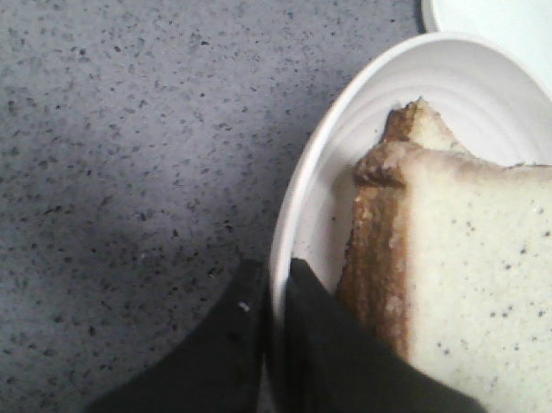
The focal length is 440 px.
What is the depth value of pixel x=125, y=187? around 155 mm
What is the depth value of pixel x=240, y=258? around 174 mm
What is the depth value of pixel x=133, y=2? around 163 mm
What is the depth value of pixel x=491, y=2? around 282 mm
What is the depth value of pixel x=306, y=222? around 149 mm
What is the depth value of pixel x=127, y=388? around 65 mm
